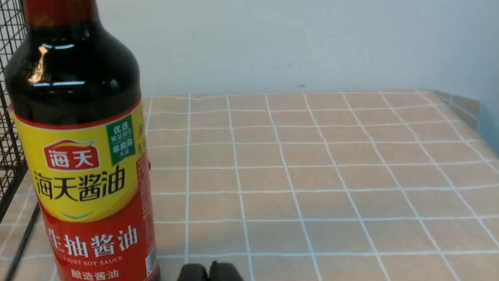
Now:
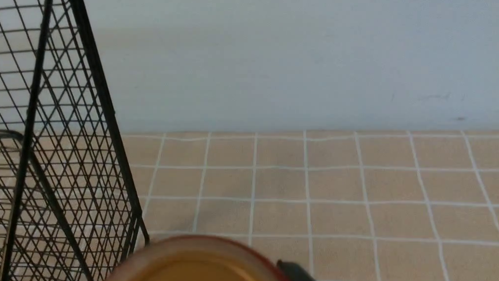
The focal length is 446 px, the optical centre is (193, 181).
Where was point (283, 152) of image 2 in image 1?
[172, 105]
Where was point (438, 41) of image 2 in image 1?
[273, 18]
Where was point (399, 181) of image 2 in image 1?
[255, 117]
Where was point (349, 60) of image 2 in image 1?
[215, 32]
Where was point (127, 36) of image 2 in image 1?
hidden
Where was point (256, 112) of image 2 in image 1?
[152, 79]
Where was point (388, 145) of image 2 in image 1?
[250, 99]
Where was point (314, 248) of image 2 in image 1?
[191, 151]
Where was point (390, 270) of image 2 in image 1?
[243, 158]
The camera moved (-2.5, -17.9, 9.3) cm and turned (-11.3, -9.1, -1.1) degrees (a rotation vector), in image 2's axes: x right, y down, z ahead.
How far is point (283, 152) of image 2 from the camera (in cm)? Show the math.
Same point in image 1: (172, 105)
Lens distortion: small
Without the rotation = (172, 105) rotated by (11.3, 9.1, 1.1) degrees = (247, 9)
Shift in y = 9 - 152 = -143 px
Pixels from centre = 9 - 181 = -172 px
Depth = (focal length × move down - pixels from centre × move ahead) / shift = (446 × (-17.9) - (-172) × 9.3) / (-143) = (-7983.4 - (-1599.6)) / (-143) = -6383.8 / (-143) = 44.6 cm
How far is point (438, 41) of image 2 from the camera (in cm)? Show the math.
Same point in image 1: (273, 18)
Lens distortion: small
Without the rotation = (273, 18) rotated by (11.3, 9.1, 1.1) degrees = (366, -99)
Shift in y = -99 - 41 = -140 px
Pixels from centre = -99 - 181 = -280 px
Depth = (focal length × move down - pixels from centre × move ahead) / shift = (446 × (-17.9) - (-280) × 9.3) / (-140) = (-7983.4 - (-2604)) / (-140) = -5379.4 / (-140) = 38.4 cm
